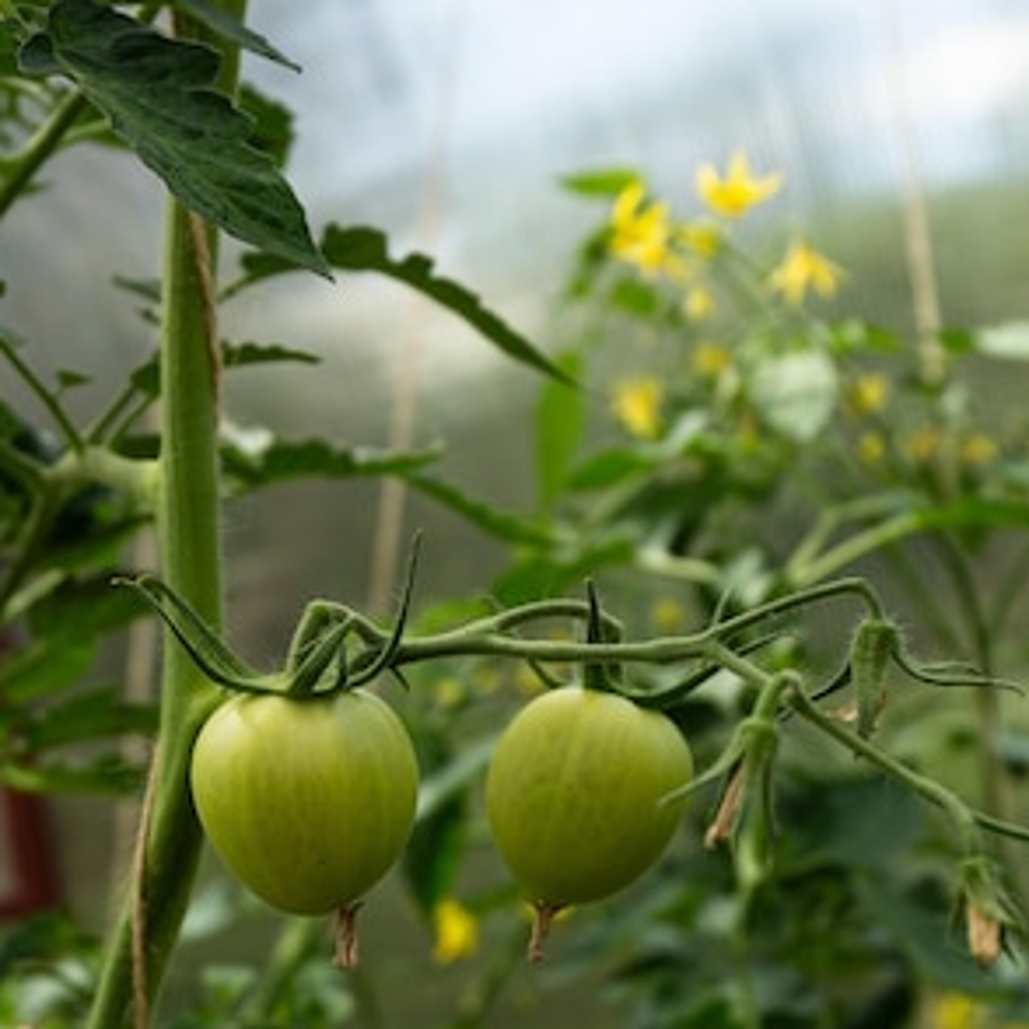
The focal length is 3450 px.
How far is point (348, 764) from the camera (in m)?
0.646
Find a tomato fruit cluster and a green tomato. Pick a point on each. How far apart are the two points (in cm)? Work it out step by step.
Tomato fruit cluster: at (362, 796), depth ≈ 64.9 cm
Green tomato: at (306, 796), depth ≈ 64.5 cm
Gap across the image ≈ 1.0 cm
Depth gap = 64.9 − 64.5 = 0.4 cm
Straight-line distance = √(gap across the image² + depth gap²) = √(1.0² + 0.4²) = 1.1 cm
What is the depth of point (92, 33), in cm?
65.9
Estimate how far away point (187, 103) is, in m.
0.651
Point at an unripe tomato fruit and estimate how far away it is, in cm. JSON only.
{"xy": [586, 792], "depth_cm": 65.4}
